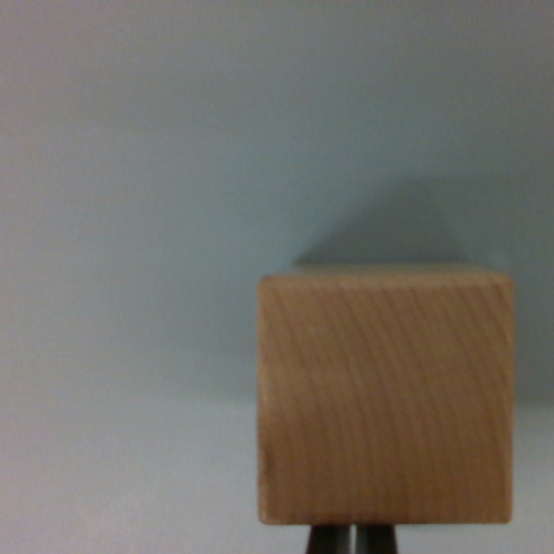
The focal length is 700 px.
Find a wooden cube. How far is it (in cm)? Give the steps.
Position in the image: (386, 360)
Edge pixels: (259, 394), (513, 394)
Apparent size = 513 - 259 = 254 px
Actual size ≈ 4.1 cm
Depth = focal length * actual size / apparent size = 700 * 4.1 / 254 = 11.3 cm
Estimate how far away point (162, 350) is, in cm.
16.4
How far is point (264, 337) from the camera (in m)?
0.11
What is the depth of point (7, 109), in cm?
15.9
